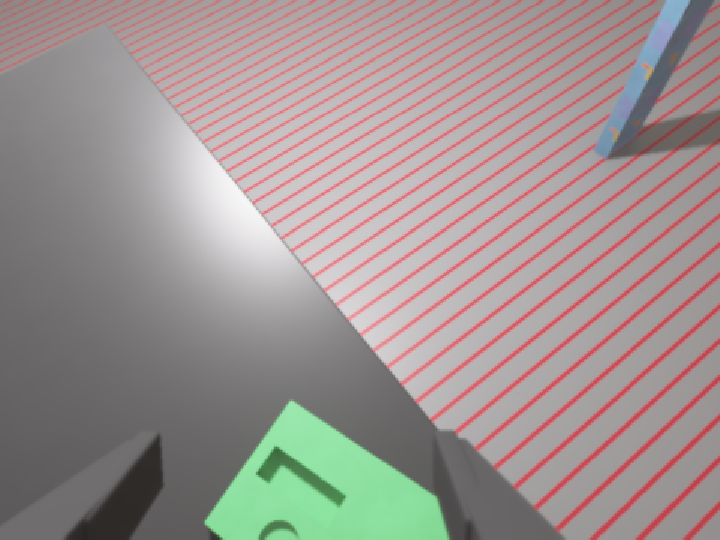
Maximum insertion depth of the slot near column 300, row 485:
1 cm
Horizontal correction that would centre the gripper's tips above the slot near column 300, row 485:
5 cm
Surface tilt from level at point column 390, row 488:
0°
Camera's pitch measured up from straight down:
30°
